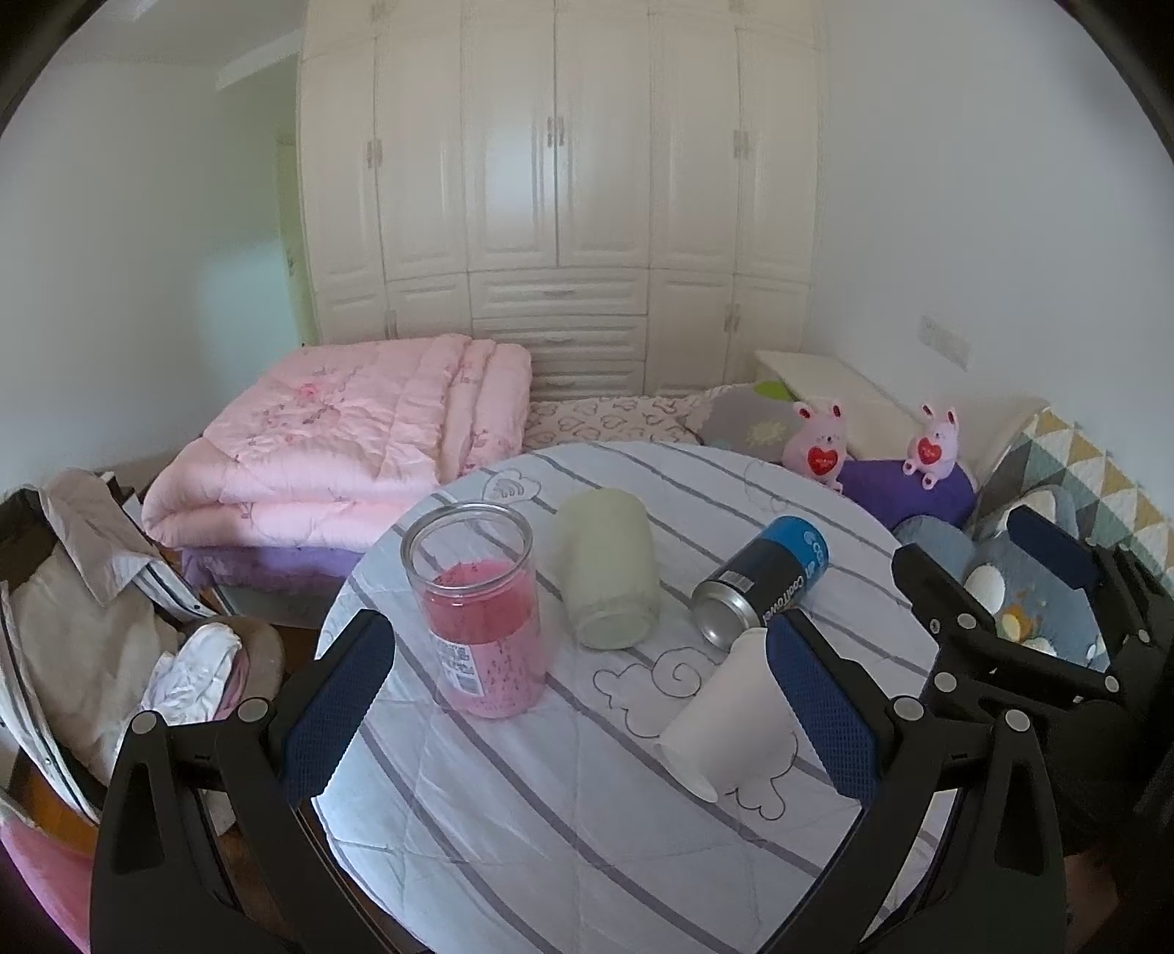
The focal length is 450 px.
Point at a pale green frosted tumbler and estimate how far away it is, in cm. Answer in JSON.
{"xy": [605, 561], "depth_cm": 30.4}
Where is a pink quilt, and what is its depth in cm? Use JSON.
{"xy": [344, 435], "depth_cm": 92.0}
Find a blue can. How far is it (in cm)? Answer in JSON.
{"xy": [780, 564], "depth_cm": 29.9}
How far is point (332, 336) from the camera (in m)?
1.884
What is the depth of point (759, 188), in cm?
155.8
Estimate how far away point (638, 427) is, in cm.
149.6
